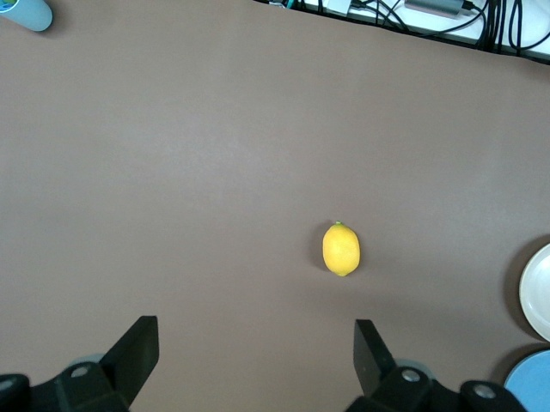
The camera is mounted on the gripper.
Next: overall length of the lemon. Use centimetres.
8.9
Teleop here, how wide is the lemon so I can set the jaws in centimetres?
6.0
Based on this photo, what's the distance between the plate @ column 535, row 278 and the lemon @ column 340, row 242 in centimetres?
35.6
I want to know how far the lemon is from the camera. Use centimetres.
55.3
